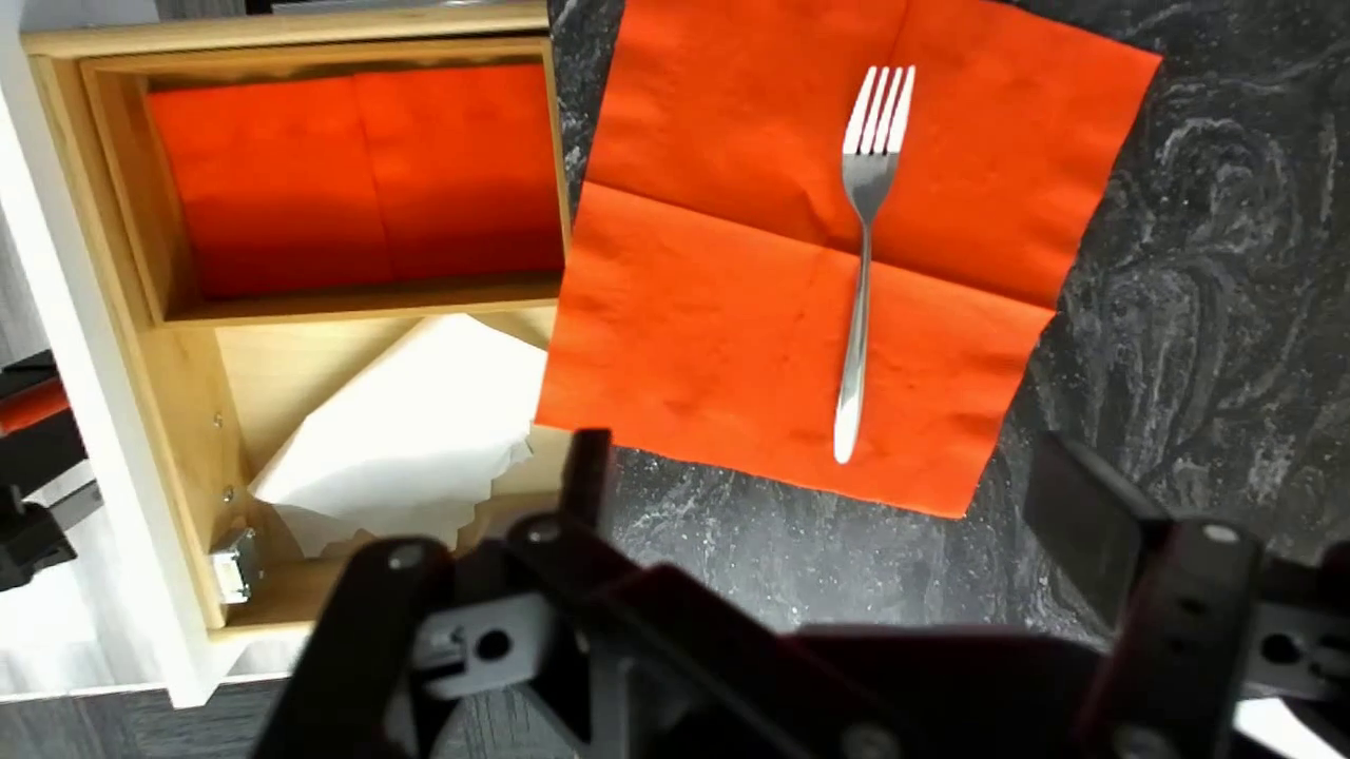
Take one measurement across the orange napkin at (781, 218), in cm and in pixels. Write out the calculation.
Actual span ≈ 23.8 cm
Opposite edges: (588, 174), (1061, 282)
Span in pixels = √((1061 − 588)² + (282 − 174)²) = 485 px
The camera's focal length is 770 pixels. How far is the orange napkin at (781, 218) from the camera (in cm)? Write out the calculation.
Distance from the camera = focal length × actual span / span in pixels = 770 × 23.8 / 485 = 37.8 cm
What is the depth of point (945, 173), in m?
0.365
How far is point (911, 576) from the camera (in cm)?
44.3
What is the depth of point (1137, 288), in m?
0.389
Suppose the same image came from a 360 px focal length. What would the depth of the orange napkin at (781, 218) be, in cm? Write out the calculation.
Distance from the camera = focal length × actual span / span in pixels = 360 × 23.8 / 485 = 17.7 cm
